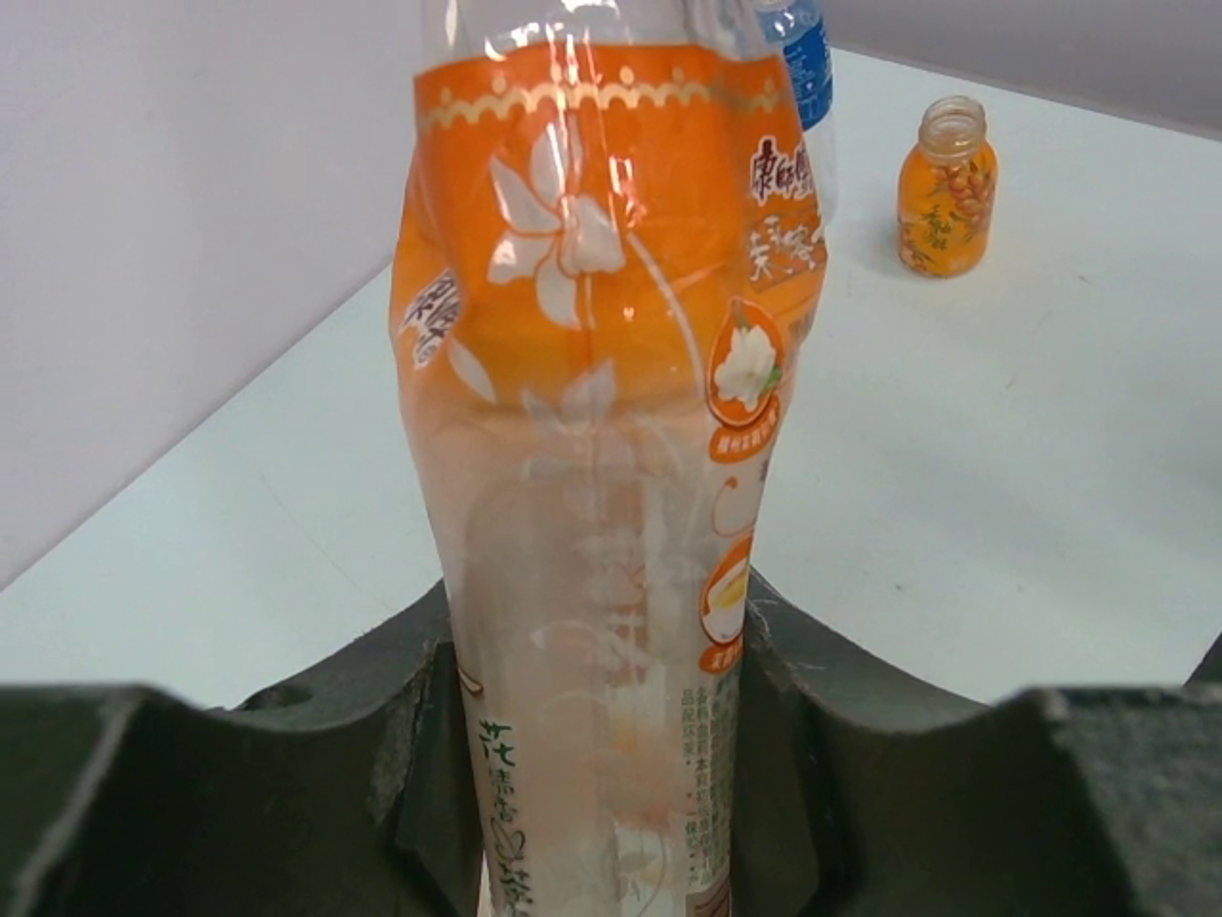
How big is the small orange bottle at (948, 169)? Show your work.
True size ≈ 11.8 cm
Edge pixels: (948, 98), (948, 276)
Size in the image = 276 - 98 = 178 px
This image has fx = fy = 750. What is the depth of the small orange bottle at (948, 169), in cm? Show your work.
Distance = focal length · true size / size in the image = 750 · 11.8 / 178 = 49.7 cm
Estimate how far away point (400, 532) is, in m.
0.560
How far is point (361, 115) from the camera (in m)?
0.658
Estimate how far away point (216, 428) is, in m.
0.684
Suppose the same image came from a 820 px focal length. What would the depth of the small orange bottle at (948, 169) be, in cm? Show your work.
Distance = focal length · true size / size in the image = 820 · 11.8 / 178 = 54.4 cm
